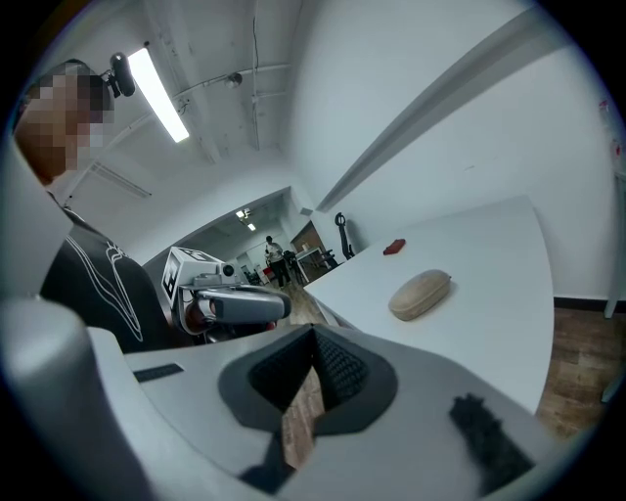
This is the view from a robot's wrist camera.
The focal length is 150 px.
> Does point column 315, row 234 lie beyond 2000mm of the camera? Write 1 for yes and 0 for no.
1
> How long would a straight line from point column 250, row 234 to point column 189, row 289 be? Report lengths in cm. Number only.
502.3
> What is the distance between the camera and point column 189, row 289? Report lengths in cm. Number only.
14.2
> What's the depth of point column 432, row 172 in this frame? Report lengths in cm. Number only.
80.0
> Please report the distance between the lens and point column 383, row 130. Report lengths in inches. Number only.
32.3
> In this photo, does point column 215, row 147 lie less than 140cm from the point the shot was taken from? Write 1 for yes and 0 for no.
0
